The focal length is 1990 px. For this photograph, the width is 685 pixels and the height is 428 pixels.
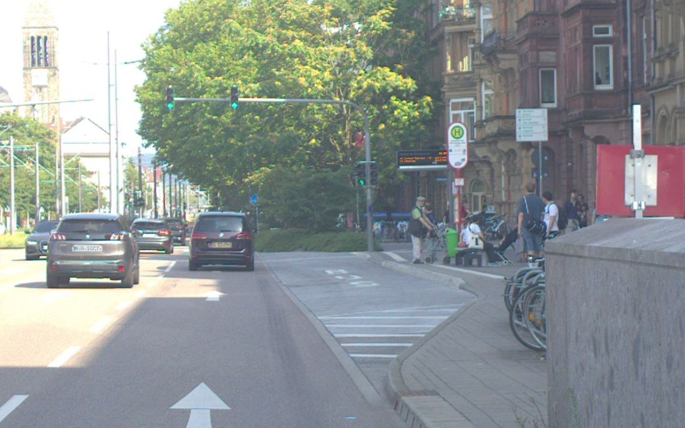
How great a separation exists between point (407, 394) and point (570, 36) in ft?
196

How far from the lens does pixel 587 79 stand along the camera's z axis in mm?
67005

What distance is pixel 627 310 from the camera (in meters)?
9.76

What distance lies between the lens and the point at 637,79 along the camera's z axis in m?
64.3

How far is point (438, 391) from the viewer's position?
16576 mm

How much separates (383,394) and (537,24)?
61.2 m

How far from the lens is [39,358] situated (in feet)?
68.5

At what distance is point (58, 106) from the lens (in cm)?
7004

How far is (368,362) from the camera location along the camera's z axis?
20897 mm

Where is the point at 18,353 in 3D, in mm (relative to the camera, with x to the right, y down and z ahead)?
(-3547, 1518, 21691)

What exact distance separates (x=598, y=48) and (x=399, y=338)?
43.0 metres

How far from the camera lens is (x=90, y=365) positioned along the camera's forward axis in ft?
65.7

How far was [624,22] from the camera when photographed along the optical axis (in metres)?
64.4

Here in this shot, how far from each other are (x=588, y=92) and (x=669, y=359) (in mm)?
58647

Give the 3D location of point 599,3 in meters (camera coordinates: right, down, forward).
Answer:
(8.22, -6.69, 64.26)

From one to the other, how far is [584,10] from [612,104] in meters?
4.09

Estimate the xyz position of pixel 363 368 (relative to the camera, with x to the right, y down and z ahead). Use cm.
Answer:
(22, 156, 2022)
